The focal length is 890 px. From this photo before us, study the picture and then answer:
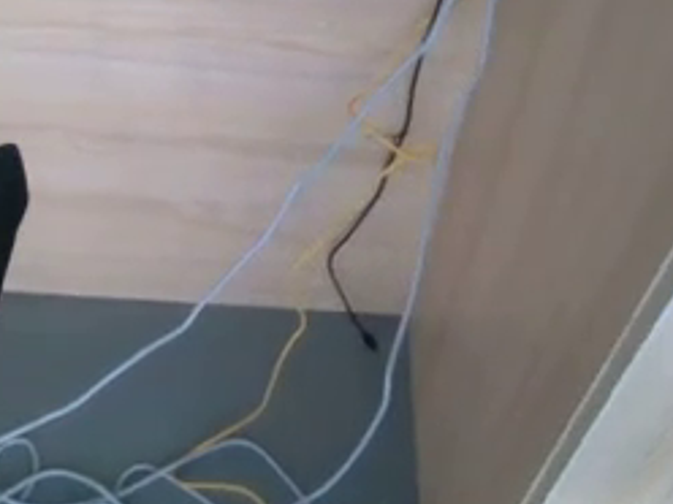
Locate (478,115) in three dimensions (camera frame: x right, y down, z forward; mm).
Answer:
(152, -147, 957)

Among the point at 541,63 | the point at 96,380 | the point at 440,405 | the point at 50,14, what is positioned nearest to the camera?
the point at 541,63

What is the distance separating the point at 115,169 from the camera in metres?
1.108

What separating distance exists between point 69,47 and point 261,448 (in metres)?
0.560

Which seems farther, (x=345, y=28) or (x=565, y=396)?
(x=345, y=28)

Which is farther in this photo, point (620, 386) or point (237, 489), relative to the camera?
point (237, 489)

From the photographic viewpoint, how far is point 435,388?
110.2 cm

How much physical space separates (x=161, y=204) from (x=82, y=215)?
0.368 ft

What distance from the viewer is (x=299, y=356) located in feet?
4.087

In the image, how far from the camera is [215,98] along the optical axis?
40.33 inches

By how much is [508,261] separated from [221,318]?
22.00 inches

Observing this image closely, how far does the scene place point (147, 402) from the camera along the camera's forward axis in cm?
118.7

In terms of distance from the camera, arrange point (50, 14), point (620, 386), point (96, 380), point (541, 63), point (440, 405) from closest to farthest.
1. point (620, 386)
2. point (541, 63)
3. point (50, 14)
4. point (440, 405)
5. point (96, 380)

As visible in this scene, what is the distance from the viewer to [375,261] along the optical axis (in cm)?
122.4

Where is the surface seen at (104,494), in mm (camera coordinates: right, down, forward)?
(-290, 303, 1107)

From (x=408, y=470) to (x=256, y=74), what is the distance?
0.548 m

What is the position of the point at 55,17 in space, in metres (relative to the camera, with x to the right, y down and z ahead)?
(-0.306, -0.254, 0.940)

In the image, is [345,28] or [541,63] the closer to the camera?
[541,63]

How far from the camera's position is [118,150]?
108.4 centimetres

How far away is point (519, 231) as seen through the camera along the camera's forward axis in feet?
2.613

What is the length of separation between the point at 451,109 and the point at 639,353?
0.514 metres

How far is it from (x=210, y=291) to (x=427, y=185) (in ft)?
1.212

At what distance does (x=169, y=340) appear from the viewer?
48.67 inches
